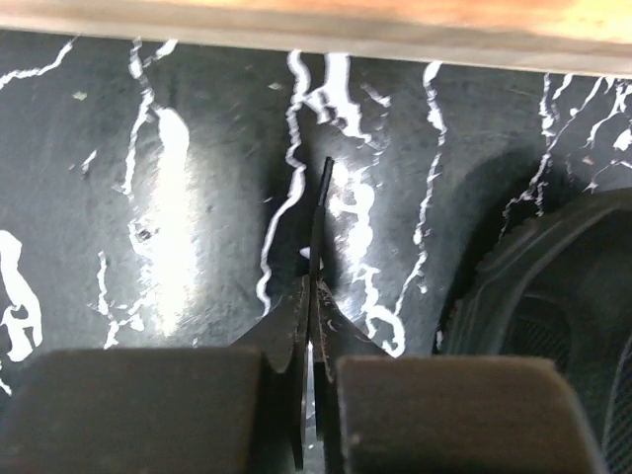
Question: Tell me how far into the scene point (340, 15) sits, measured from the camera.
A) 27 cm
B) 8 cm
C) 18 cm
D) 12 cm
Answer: B

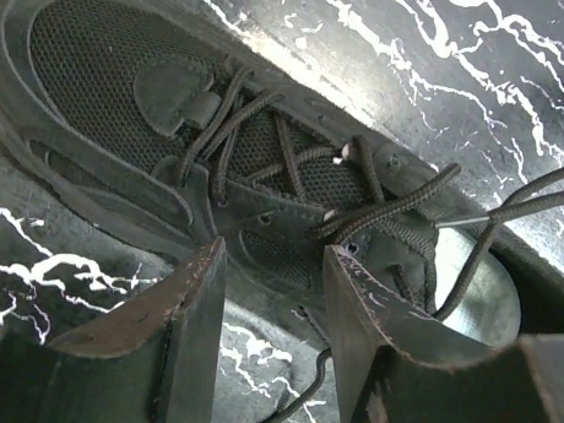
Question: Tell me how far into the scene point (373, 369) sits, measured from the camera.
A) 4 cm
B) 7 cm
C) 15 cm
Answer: B

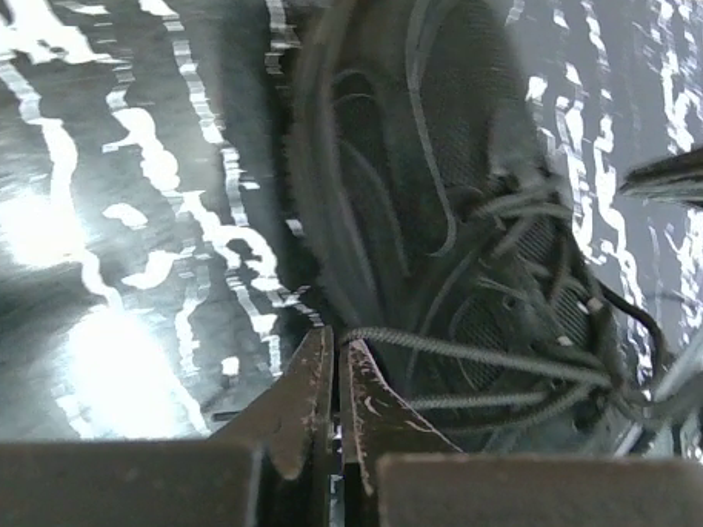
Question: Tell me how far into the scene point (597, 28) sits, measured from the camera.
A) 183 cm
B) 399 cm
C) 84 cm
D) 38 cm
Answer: D

